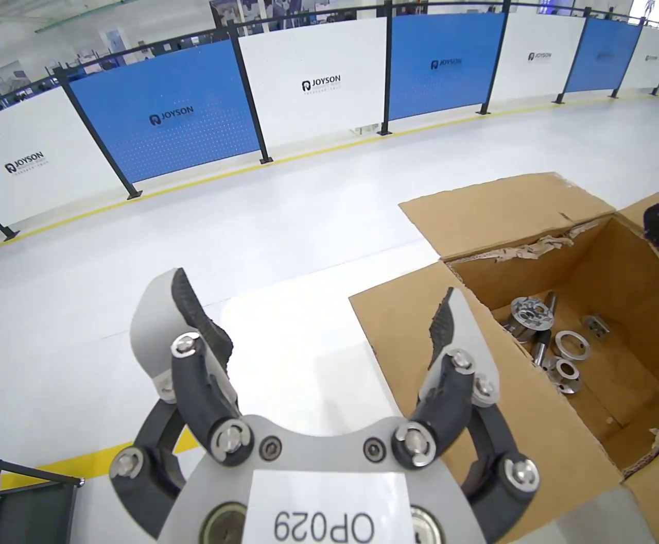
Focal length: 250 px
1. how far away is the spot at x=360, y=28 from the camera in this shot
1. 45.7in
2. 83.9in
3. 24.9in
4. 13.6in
2
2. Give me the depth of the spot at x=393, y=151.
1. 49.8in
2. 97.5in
2
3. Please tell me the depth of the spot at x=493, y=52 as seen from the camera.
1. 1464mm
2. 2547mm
2
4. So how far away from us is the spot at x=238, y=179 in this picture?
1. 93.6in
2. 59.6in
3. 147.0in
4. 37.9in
1
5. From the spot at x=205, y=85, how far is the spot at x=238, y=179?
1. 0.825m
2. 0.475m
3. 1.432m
1
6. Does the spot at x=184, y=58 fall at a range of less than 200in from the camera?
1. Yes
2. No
1
